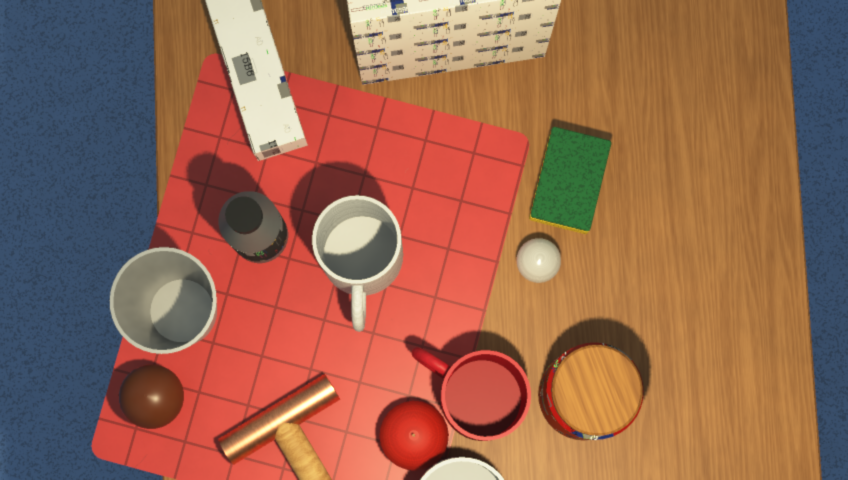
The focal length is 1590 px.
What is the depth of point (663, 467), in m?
1.416
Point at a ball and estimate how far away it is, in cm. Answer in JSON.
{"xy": [538, 260], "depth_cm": 140.1}
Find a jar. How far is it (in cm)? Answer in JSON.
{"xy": [591, 392], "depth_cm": 129.5}
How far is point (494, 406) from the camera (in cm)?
141.9
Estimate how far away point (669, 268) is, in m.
1.439
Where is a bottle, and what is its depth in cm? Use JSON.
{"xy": [253, 227], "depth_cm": 131.4}
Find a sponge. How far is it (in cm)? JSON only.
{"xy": [570, 180], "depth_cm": 142.5}
